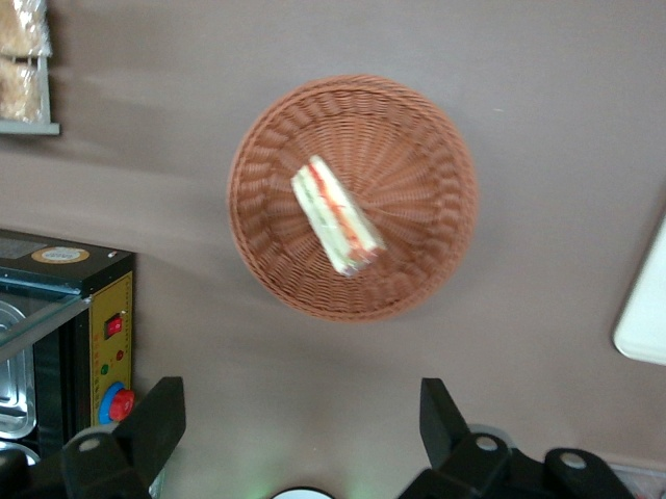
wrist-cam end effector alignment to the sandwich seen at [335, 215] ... 0.5 inches right, 1.9 inches up
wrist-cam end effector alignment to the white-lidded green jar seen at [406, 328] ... no white-lidded green jar visible
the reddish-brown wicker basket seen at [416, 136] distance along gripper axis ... 13.6 inches
